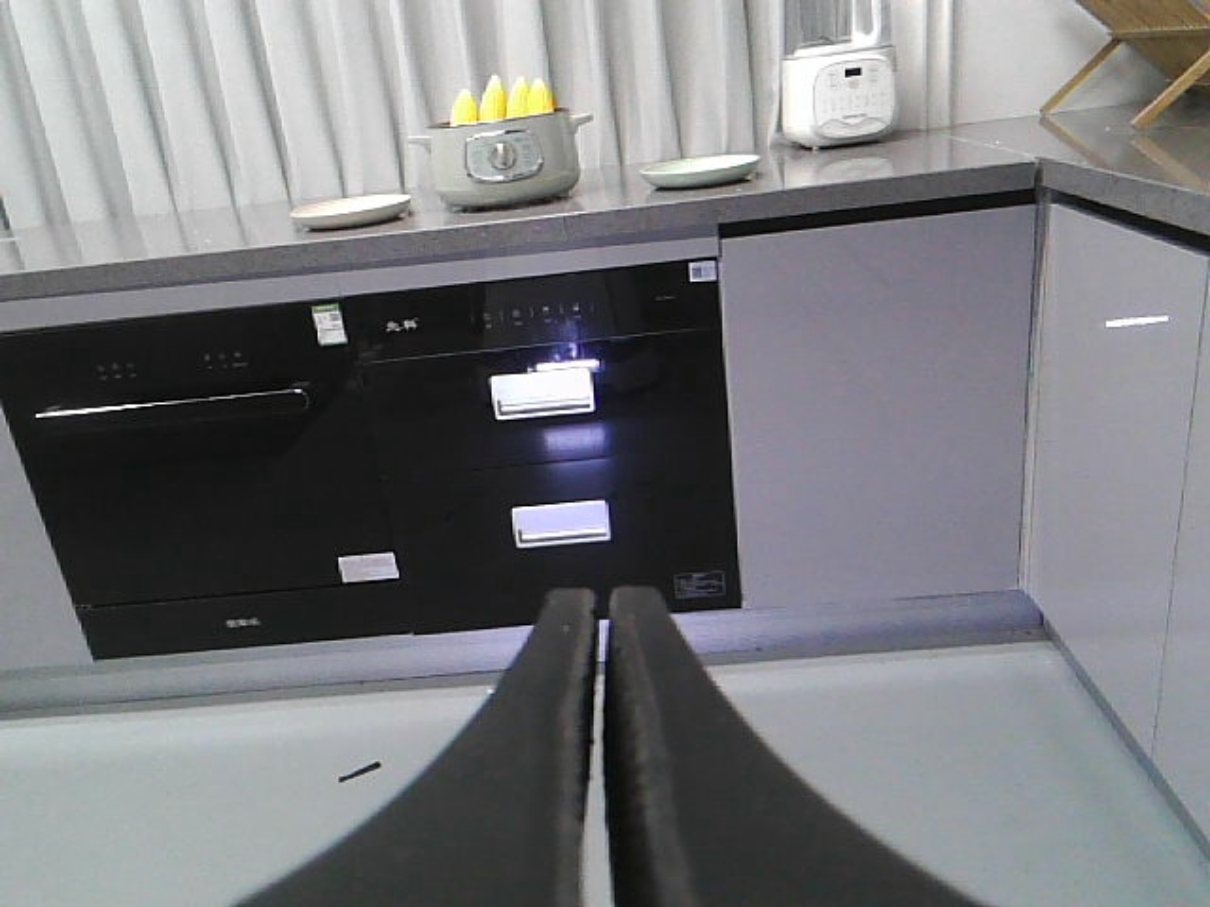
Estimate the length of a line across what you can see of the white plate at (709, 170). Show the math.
Actual span ≈ 17.4 cm
Edges: (644, 177), (755, 166)
Span in the image = √((755 - 644)² + (177 - 166)²) = 112 px
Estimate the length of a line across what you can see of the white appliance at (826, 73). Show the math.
Actual span ≈ 20.4 cm
Edges: (781, 73), (895, 73)
Span in the image = 895 - 781 = 114 px
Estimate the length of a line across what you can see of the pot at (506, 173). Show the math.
Actual span ≈ 12.0 cm
Edges: (500, 121), (510, 202)
Span in the image = √((510 - 500)² + (202 - 121)²) = 82 px
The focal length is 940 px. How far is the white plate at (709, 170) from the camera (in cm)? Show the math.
Distance from the camera = focal length · actual span / span in the image = 940 · 17.4 / 112 = 146.0 cm
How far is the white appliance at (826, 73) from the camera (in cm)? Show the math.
Distance from the camera = focal length · actual span / span in the image = 940 · 20.4 / 114 = 168.2 cm
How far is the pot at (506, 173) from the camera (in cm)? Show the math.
Distance from the camera = focal length · actual span / span in the image = 940 · 12.0 / 82 = 137.6 cm
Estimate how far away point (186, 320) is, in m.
1.469
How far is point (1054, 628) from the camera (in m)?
1.469
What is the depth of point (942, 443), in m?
1.502
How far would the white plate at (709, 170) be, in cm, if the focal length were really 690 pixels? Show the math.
Distance from the camera = focal length · actual span / span in the image = 690 · 17.4 / 112 = 107.2 cm
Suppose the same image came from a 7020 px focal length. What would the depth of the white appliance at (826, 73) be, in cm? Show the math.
Distance from the camera = focal length · actual span / span in the image = 7020 · 20.4 / 114 = 1256.2 cm
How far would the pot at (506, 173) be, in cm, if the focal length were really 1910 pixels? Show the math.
Distance from the camera = focal length · actual span / span in the image = 1910 · 12.0 / 82 = 279.5 cm
